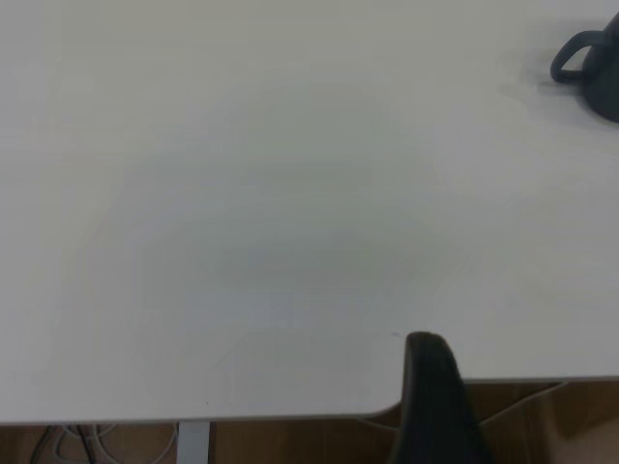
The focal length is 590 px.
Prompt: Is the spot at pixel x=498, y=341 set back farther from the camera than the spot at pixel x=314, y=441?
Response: No.

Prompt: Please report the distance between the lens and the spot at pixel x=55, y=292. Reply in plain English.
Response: The depth is 48 centimetres.

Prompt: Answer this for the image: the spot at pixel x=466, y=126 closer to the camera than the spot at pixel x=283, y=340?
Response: No.

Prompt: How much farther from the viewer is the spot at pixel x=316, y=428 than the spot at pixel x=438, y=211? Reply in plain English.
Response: Looks like 62 centimetres.

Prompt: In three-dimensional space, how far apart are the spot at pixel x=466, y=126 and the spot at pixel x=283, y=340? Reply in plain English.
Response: Estimated: 27 centimetres.

